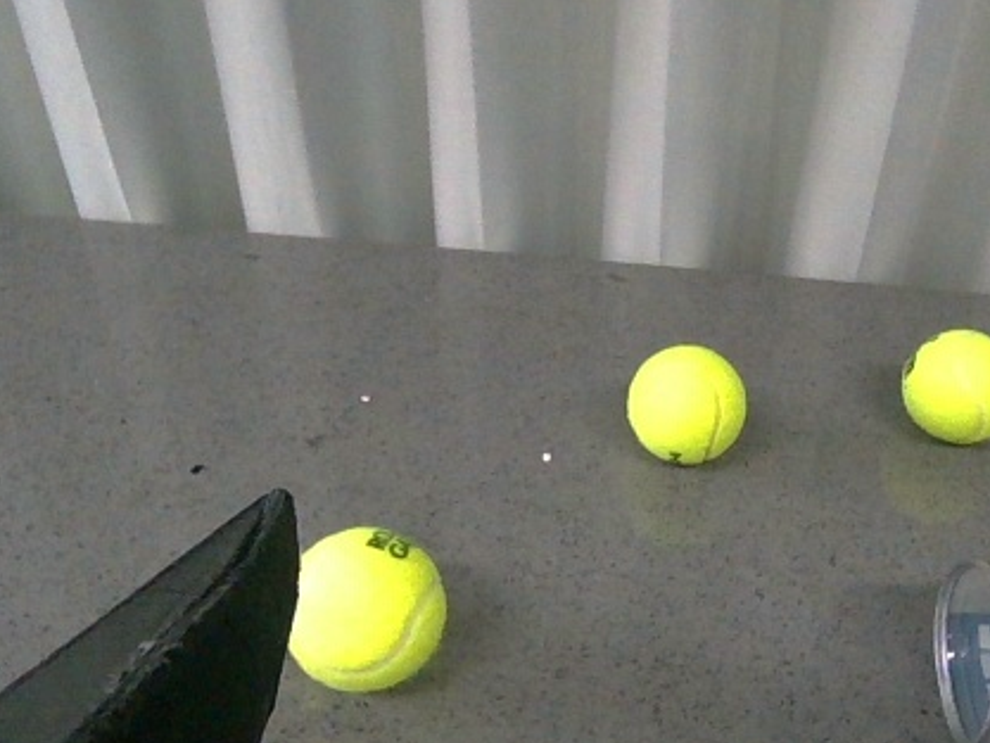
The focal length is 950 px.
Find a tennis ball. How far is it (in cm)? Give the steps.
Pixel: (371, 606)
Edges: (359, 690), (381, 530)
Span in pixels = sqrt((381 - 359)^2 + (690 - 530)^2) = 162 px
Real span: about 6.4 cm
Depth = focal length * real span / span in pixels = 950 * 6.4 / 162 = 37.5 cm
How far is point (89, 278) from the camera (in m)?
0.696
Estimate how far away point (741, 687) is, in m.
0.417
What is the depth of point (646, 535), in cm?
49.6
